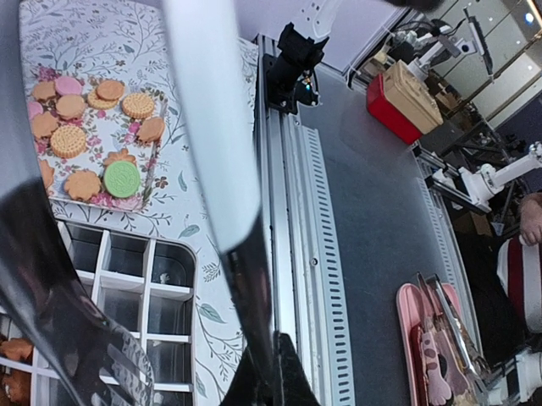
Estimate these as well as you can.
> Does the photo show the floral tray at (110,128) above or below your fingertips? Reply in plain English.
The floral tray at (110,128) appears above the fingertips in the photo.
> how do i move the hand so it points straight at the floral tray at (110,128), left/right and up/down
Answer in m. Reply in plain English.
0.213 m left and 0.026 m up to line up with the floral tray at (110,128).
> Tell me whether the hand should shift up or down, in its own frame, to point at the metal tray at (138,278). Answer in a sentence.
To aim directly at the metal tray at (138,278), the end effector must shift, in its own frame, down.
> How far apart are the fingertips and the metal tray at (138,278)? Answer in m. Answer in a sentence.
The fingertips are 0.180 m from the metal tray at (138,278).
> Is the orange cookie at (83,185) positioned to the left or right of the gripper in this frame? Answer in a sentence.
For the orange cookie at (83,185), it's left.
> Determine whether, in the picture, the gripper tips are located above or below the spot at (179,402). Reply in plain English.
The gripper tips appear above the spot at (179,402) in the picture.
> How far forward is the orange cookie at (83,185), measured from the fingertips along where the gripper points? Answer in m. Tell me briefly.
Looks like 0.190 m.
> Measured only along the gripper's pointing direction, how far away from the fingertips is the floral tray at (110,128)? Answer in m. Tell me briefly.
Roughly 0.284 m ahead of the tips.
